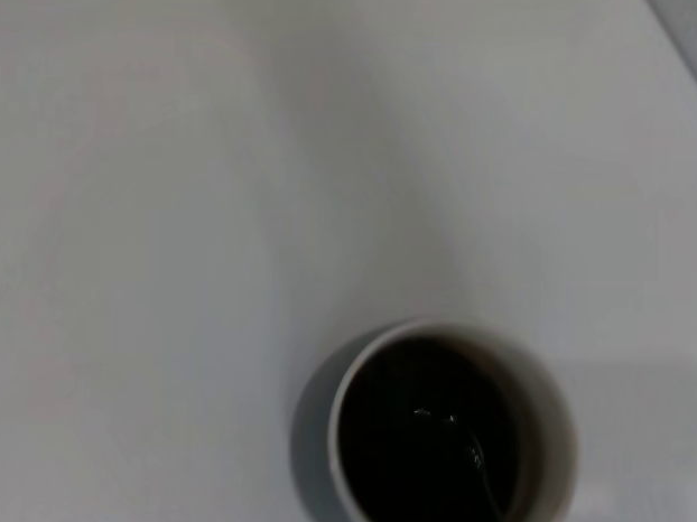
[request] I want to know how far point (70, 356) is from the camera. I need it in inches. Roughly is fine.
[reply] About 11 inches from the camera.
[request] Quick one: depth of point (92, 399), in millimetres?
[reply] I'd estimate 272 millimetres.
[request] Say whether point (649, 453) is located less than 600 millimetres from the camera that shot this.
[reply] yep
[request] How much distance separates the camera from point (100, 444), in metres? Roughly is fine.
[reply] About 0.27 metres.
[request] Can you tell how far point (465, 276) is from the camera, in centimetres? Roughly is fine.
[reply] Around 31 centimetres.
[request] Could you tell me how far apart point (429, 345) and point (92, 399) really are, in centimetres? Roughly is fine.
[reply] My estimate is 14 centimetres.
